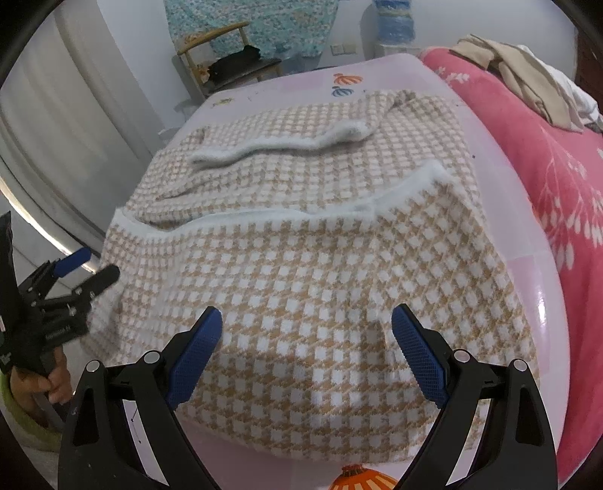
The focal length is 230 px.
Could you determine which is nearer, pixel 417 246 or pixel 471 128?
pixel 417 246

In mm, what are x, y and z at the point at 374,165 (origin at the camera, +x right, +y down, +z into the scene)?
(57, -67, 180)

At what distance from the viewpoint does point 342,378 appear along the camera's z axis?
113mm

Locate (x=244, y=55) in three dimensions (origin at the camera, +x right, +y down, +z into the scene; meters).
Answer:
(-0.328, -1.020, 0.908)

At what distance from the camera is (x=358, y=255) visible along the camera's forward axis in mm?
150

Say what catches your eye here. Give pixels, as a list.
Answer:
- pink floral blanket (547, 158)

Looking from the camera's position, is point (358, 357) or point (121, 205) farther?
point (121, 205)

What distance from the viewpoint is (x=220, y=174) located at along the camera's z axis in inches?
8.63

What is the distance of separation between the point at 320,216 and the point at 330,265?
1.36 inches

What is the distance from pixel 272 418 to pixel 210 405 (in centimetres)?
4.0

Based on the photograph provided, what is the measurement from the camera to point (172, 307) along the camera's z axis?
14.5cm

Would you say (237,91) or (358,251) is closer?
(358,251)

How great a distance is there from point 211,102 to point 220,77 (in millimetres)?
680

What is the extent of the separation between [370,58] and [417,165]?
177.1cm

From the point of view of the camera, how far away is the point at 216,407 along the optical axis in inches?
4.29

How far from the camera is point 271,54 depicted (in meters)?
1.21

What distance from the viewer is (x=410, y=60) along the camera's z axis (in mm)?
359

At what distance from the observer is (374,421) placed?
0.314 ft
